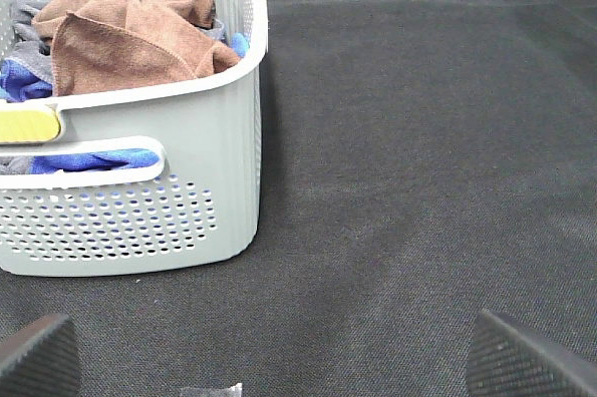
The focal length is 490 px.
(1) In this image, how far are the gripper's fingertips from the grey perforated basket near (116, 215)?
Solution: 264 mm
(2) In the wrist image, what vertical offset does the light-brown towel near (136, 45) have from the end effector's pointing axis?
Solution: up by 59 mm
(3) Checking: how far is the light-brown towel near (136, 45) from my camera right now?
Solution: 442 mm
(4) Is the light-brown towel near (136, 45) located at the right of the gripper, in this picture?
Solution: nope
